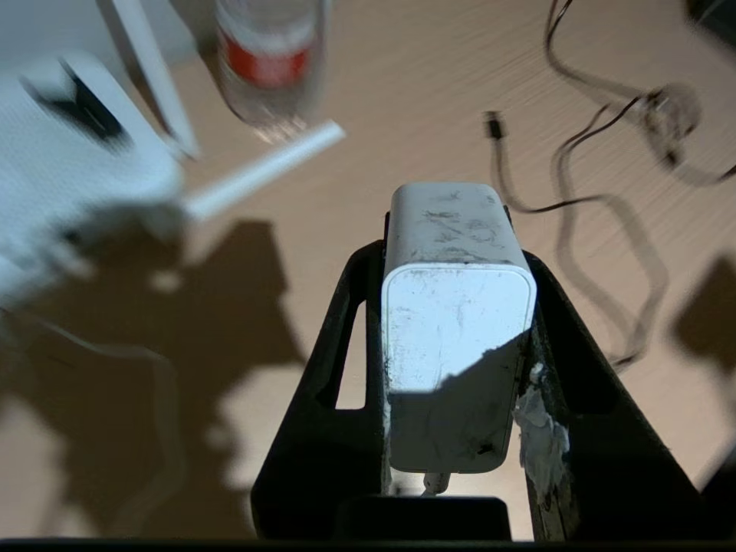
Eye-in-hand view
[request] Camera-to-point at (66, 222) range? I need it in mm.
[reply] The point at (66, 222) sits about 378 millimetres away.
[request] Say how much deeper the point at (720, 91) sits than the point at (227, 348). I need it in mm.
[reply] by 177 millimetres
[request] How much distance separates the camera from the point at (153, 241)? I need it in mm.
[reply] 418 millimetres.
[request] What's the camera's distance to the point at (294, 220)? I need it in mm.
[reply] Roughly 442 millimetres from the viewpoint.
[request] How far is the point at (294, 220) to the point at (153, 241)? I need it in mm.
[reply] Estimated: 114 millimetres.
[request] quick q: the point at (326, 135) under 400 millimetres from the cam? Yes or no?
[reply] No
[request] Could you estimate how far the point at (702, 444) is from the camera? I need it in mm.
[reply] Depth: 417 millimetres.
[request] Kindly provide the distance between the point at (326, 135) and the point at (66, 222). I need it in mm.
[reply] Roughly 226 millimetres in a straight line.
